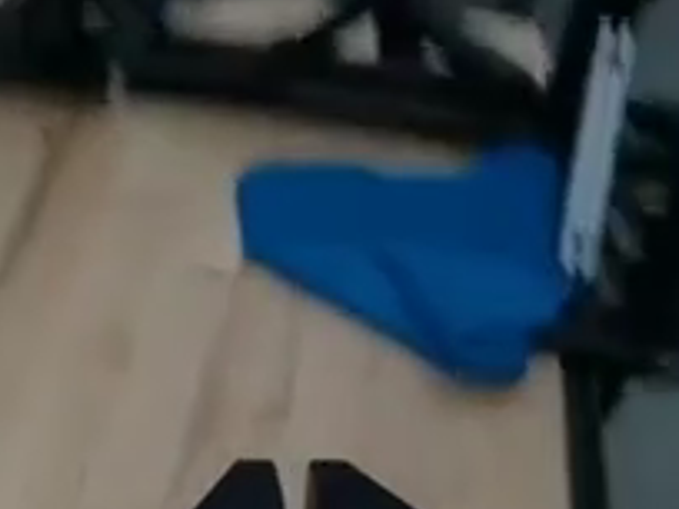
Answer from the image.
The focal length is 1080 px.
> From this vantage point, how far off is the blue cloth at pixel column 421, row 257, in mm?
662 mm
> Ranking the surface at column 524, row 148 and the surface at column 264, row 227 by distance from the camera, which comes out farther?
the surface at column 524, row 148
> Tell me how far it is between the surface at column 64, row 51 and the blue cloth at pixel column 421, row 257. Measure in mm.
296 mm
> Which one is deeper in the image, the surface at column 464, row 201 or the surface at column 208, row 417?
the surface at column 464, row 201
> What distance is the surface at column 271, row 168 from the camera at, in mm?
721 mm
